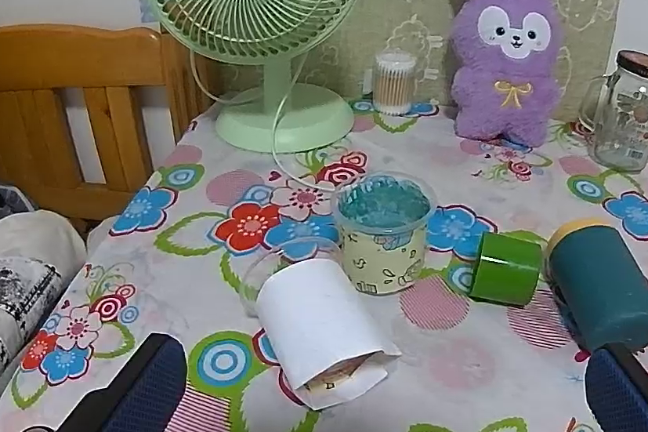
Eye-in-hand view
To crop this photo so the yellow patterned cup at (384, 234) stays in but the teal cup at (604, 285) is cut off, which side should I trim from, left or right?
Right.
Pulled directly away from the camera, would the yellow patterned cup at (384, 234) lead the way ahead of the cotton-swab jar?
No.
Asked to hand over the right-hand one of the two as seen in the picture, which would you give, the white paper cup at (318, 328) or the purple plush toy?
The purple plush toy.
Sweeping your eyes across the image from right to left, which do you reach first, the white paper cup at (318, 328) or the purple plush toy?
The purple plush toy.
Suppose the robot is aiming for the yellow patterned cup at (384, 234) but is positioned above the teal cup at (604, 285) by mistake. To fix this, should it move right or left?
Left.
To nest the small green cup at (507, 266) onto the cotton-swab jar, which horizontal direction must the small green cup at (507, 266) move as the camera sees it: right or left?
Left.
